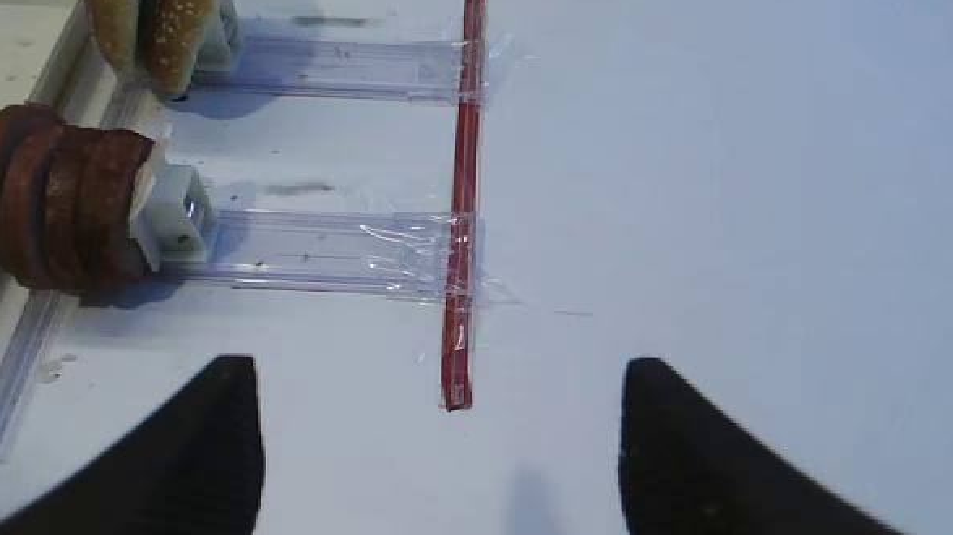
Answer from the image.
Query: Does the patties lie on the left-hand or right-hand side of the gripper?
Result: Left
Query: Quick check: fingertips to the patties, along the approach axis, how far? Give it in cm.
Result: 16.2 centimetres
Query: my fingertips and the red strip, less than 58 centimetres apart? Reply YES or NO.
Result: YES
